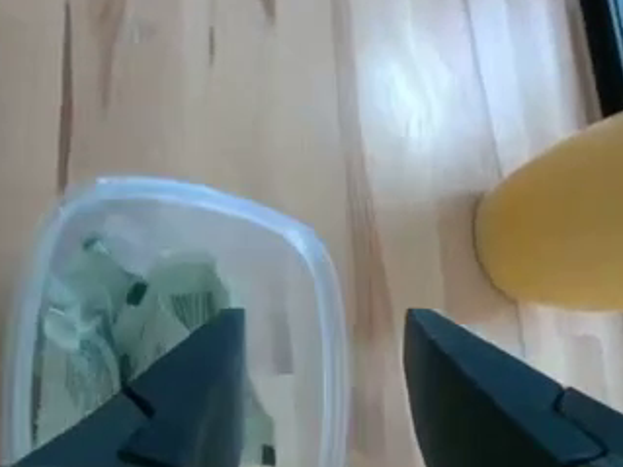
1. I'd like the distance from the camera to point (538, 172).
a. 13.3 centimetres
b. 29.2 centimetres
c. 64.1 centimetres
b. 29.2 centimetres
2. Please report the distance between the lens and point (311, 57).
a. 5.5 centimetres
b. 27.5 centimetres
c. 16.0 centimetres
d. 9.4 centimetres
b. 27.5 centimetres
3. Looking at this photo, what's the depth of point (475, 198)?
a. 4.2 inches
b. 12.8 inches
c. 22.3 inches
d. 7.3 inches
b. 12.8 inches
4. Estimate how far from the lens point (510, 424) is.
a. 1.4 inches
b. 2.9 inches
b. 2.9 inches
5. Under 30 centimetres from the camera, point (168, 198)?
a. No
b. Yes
b. Yes
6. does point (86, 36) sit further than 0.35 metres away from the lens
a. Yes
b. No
b. No
